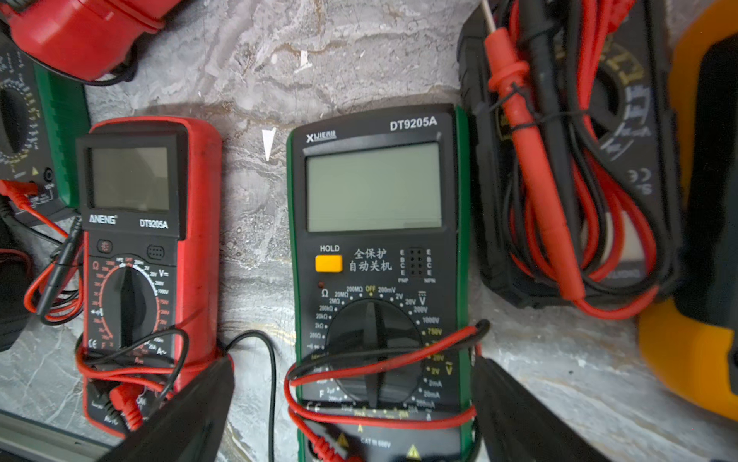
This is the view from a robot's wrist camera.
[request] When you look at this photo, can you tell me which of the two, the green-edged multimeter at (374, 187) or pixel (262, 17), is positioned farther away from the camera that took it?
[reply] That would be pixel (262, 17).
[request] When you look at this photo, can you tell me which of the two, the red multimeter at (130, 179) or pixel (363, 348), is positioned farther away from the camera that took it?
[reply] That would be the red multimeter at (130, 179).
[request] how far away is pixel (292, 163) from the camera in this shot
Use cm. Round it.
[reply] 13 centimeters from the camera.
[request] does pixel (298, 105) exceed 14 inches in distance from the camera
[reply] No.
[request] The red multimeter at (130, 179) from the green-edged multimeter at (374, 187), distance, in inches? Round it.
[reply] Approximately 6 inches.
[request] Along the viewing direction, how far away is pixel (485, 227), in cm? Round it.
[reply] Looks like 11 centimeters.
